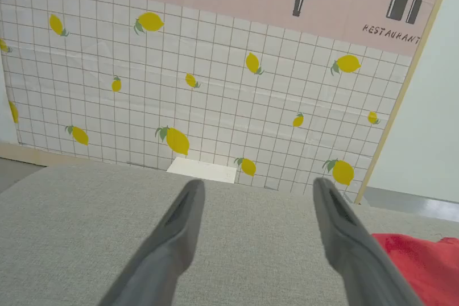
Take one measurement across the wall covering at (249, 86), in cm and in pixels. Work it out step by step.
Physical size ≈ 127.6 cm
Opposite edges: (7, 86), (400, 86)
Size in pixels = 400 - 7 = 393 px
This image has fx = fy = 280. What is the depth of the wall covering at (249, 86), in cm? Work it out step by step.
Depth = focal length × physical size / size in pixels = 280 × 127.6 / 393 = 90.9 cm
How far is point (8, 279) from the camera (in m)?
0.247
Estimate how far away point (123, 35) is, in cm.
83.1
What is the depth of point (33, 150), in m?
1.018
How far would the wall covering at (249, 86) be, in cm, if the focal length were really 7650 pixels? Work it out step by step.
Depth = focal length × physical size / size in pixels = 7650 × 127.6 / 393 = 2483.8 cm
